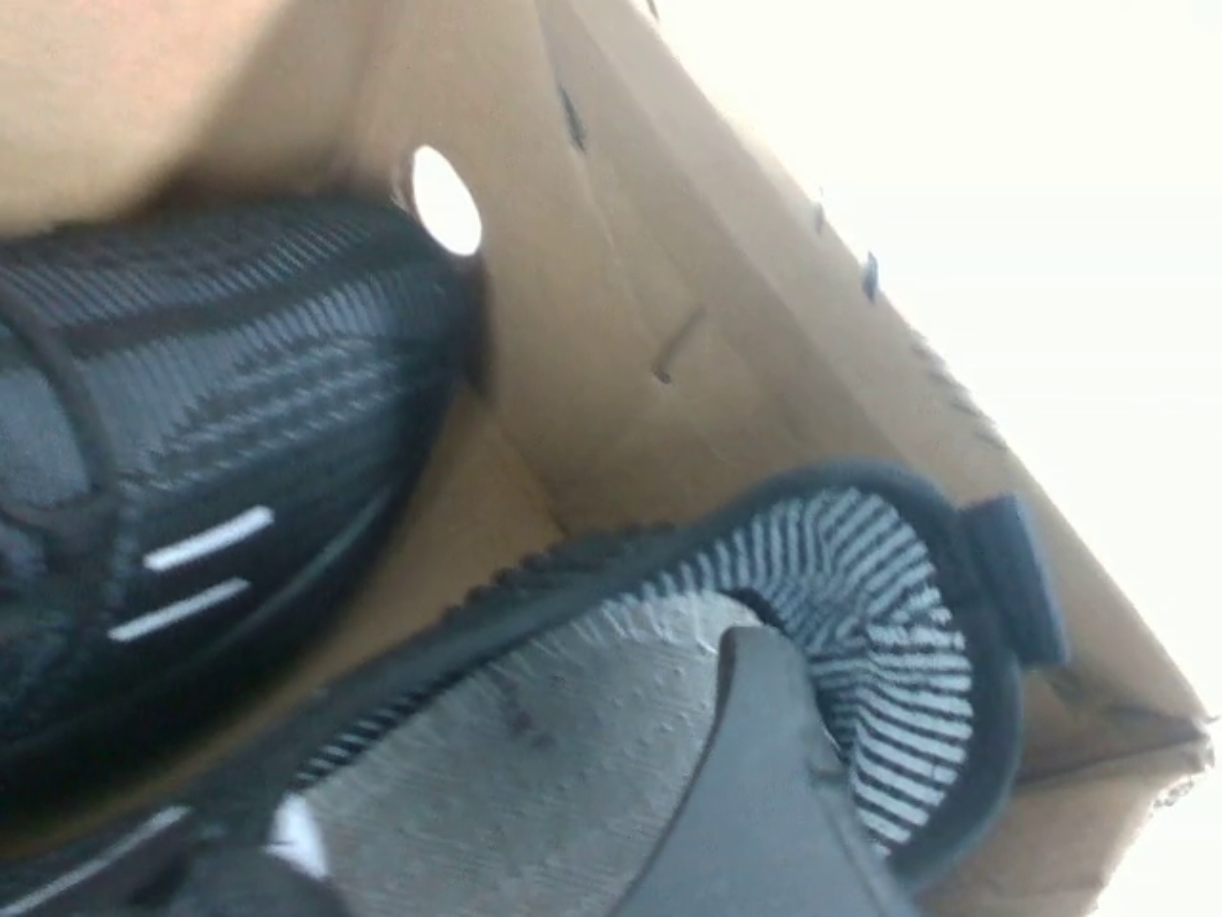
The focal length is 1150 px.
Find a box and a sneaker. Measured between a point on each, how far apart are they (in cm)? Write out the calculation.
Box: pixel (690, 342), depth ≈ 21.6 cm
Sneaker: pixel (226, 377), depth ≈ 20.1 cm
Gap in the image plane ≈ 8.2 cm
Depth gap = 21.6 − 20.1 = 1.5 cm
Distance = √(gap in the image plane² + depth gap²) = √(8.2² + 1.5²) = 8.3 cm
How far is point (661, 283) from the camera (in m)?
0.215
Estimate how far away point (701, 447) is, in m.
0.227
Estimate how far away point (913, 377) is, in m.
0.176
